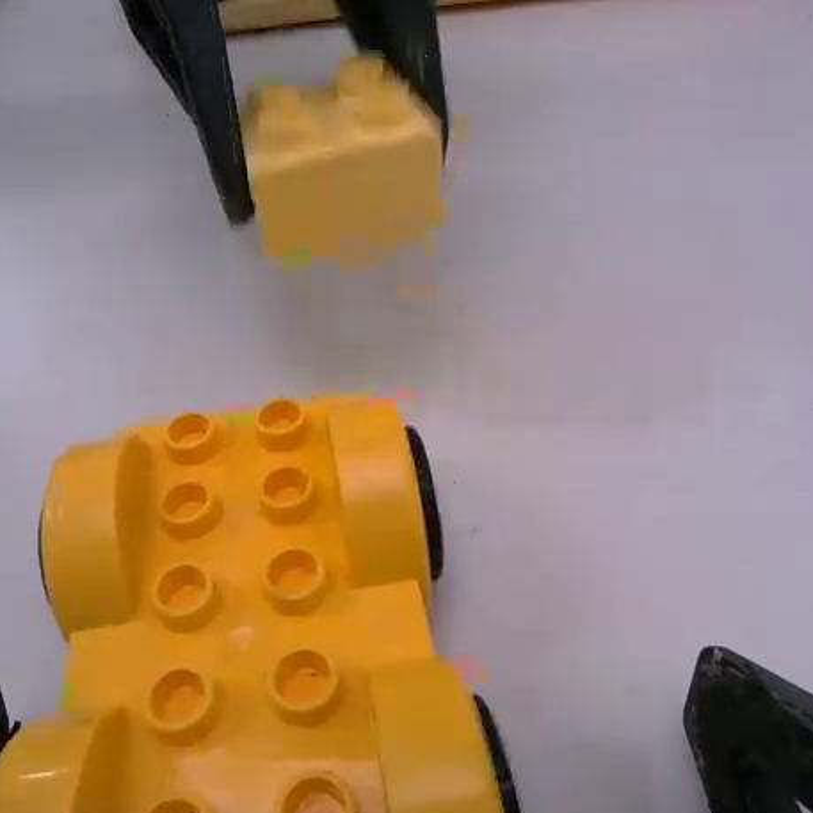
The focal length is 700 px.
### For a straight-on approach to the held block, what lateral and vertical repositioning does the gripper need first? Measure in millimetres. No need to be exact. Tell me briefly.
Needs 1 mm left and 62 mm up to point at the held block.

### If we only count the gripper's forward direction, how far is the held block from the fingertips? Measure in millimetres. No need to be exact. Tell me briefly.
Around 56 mm to go.

